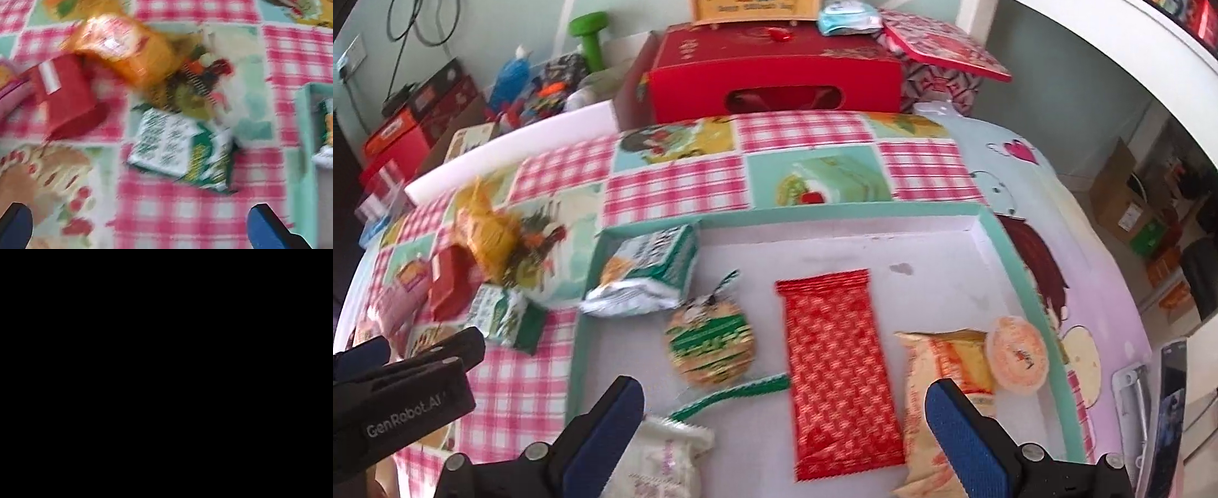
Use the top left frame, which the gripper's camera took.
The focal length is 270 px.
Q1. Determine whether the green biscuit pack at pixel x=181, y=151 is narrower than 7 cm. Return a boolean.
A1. True

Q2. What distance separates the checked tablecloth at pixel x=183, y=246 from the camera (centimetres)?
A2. ~16.7 cm.

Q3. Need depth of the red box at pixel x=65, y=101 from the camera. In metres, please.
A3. ~0.196 m.

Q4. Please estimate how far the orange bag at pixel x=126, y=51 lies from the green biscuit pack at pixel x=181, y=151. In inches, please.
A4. ~3.1 in.

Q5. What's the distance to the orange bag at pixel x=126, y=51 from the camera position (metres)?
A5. ~0.184 m.

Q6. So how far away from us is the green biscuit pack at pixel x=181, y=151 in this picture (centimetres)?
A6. ~16.9 cm.

